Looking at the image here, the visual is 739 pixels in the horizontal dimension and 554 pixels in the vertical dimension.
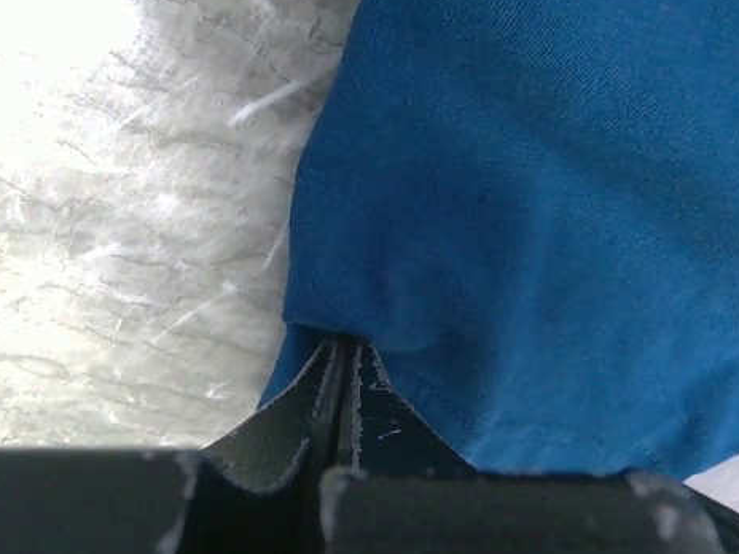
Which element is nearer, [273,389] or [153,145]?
[153,145]

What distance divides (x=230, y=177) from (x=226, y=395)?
61mm

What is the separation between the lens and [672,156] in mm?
126

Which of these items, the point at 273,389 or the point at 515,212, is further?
the point at 273,389

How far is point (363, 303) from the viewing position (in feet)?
0.459

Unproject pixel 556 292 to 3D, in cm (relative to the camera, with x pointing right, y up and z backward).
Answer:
(4.4, -0.4, -14.7)

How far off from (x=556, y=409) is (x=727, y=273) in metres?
0.058

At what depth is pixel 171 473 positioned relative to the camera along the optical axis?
0.115 feet

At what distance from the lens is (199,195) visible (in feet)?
0.404

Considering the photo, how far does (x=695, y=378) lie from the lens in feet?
0.574

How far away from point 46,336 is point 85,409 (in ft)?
0.081

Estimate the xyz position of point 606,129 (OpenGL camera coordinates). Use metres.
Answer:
(0.046, 0.029, -0.121)

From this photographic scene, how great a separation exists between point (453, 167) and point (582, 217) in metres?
0.032

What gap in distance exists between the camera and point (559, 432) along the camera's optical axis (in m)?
0.184

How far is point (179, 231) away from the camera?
0.418ft

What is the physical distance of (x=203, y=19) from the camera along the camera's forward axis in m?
0.104

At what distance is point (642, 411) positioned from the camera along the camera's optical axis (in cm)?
18.1

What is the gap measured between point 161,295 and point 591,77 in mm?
98

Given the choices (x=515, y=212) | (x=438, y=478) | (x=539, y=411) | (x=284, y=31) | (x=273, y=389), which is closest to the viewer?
(x=438, y=478)

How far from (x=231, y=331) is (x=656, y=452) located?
139mm

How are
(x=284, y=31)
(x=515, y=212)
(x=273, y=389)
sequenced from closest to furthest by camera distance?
1. (x=284, y=31)
2. (x=515, y=212)
3. (x=273, y=389)

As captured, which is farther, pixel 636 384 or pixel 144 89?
pixel 636 384

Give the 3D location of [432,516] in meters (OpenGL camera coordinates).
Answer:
(0.003, -0.012, -0.032)
